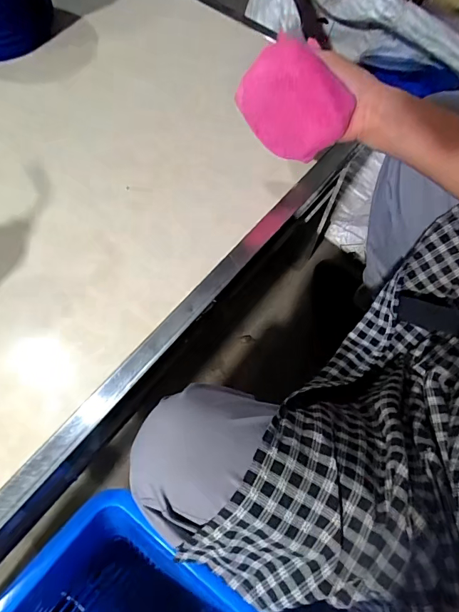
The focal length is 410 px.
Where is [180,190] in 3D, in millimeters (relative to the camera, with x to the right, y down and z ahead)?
(-63, -148, 523)

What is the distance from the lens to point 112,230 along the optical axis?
19.12 inches

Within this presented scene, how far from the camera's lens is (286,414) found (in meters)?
0.39

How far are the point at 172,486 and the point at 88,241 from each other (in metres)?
0.29

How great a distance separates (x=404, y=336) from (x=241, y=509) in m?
0.36

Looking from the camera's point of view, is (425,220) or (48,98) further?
(48,98)

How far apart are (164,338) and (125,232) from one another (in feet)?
0.48

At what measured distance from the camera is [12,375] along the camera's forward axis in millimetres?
403

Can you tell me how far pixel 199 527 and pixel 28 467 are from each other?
0.536 ft

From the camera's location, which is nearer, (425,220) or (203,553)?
(203,553)

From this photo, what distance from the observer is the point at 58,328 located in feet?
1.41

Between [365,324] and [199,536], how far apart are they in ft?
1.12

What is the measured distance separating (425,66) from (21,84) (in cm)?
97.4

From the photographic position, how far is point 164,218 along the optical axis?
19.71 inches

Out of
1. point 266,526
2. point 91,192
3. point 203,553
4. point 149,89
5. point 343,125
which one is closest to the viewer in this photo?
point 266,526

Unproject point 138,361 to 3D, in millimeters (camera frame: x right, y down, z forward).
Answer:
(-94, 57, 418)

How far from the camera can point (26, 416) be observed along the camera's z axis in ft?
1.27

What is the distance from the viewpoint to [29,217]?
0.49 metres

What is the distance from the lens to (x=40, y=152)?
1.809 feet

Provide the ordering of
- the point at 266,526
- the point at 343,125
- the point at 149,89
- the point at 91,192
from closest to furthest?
the point at 266,526 < the point at 343,125 < the point at 91,192 < the point at 149,89

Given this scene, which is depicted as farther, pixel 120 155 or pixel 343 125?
pixel 120 155

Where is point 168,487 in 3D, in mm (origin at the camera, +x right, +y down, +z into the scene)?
(-50, 150, 336)

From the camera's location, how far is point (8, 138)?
21.91 inches
